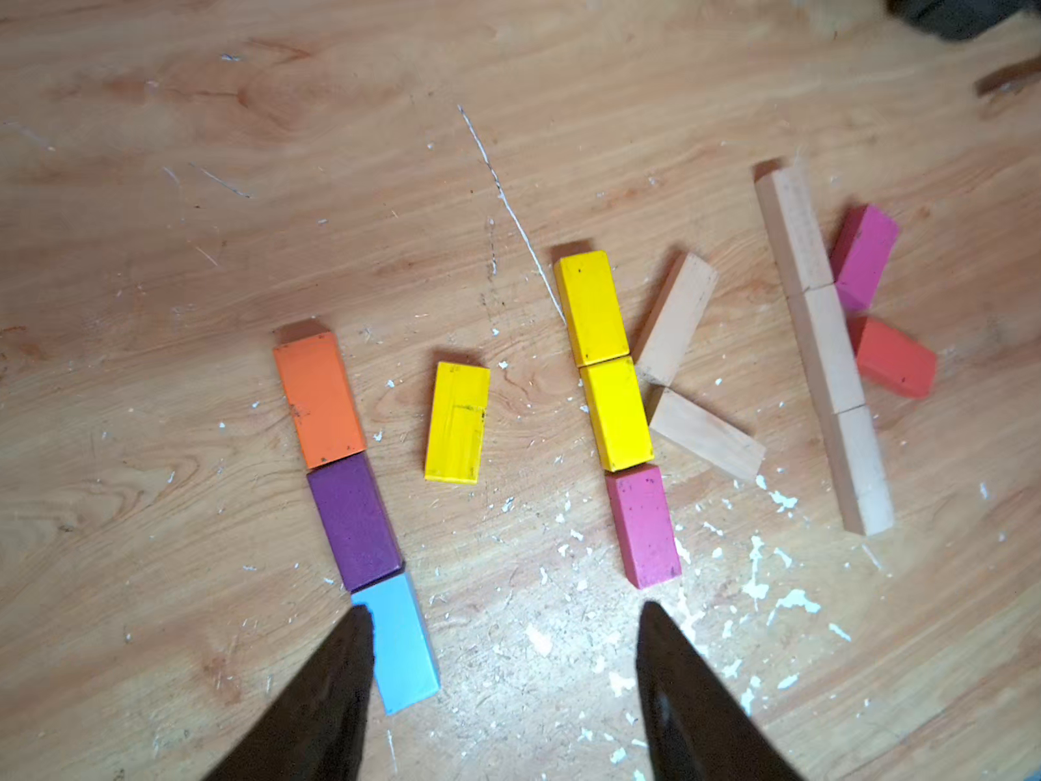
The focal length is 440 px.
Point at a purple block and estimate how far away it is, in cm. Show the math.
Location: (348, 502)
Edges: (335, 461), (376, 580)
Size in the image = sqrt((376 - 335)**2 + (580 - 461)**2) = 126 px
True size ~ 6.0 cm
Depth = focal length * true size / size in the image = 440 * 6.0 / 126 = 21.0 cm
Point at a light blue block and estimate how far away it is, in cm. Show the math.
Location: (408, 681)
Edges: (379, 582), (415, 702)
Size in the image = sqrt((415 - 379)**2 + (702 - 582)**2) = 125 px
True size ~ 6.0 cm
Depth = focal length * true size / size in the image = 440 * 6.0 / 125 = 21.1 cm
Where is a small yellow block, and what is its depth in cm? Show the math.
Location: (460, 394)
Edges: (431, 420), (483, 426)
Size in the image = sqrt((483 - 431)**2 + (426 - 420)**2) = 52 px
True size ~ 2.8 cm
Depth = focal length * true size / size in the image = 440 * 2.8 / 52 = 23.7 cm
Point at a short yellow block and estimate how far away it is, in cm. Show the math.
Location: (582, 272)
Edges: (564, 314), (618, 301)
Size in the image = sqrt((618 - 564)**2 + (314 - 301)**2) = 56 px
True size ~ 3.3 cm
Depth = focal length * true size / size in the image = 440 * 3.3 / 56 = 25.9 cm
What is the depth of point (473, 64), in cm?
26.0
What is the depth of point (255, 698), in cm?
22.2
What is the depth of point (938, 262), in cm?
31.5
